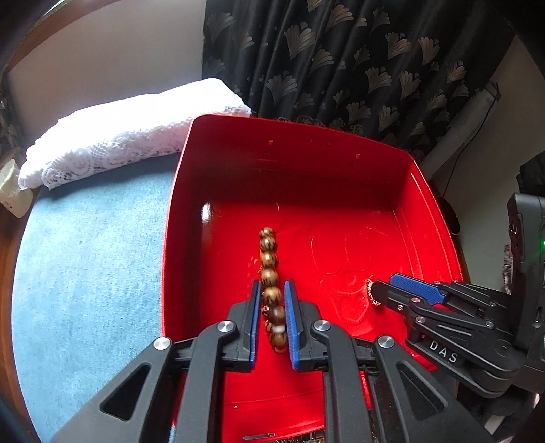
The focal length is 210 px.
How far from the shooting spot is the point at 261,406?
0.119 meters

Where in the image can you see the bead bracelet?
[271,273]

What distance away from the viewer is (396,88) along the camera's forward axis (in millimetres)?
590

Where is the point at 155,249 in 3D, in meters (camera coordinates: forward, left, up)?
(0.158, 0.100, -0.015)

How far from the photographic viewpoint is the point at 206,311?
14.7 centimetres

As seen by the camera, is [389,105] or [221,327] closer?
[221,327]

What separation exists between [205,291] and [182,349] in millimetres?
86

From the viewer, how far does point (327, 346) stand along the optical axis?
2.66 inches

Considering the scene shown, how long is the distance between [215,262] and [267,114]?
710mm

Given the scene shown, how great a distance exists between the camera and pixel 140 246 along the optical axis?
156 mm

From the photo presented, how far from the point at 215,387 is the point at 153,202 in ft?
0.584

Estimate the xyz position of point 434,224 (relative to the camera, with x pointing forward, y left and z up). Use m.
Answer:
(0.179, -0.178, 0.008)

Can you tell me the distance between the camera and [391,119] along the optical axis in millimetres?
716

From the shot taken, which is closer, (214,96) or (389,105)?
(214,96)

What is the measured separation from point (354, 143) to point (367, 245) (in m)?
0.110

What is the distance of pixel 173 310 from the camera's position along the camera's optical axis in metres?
0.102

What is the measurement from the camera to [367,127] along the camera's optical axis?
0.818 m
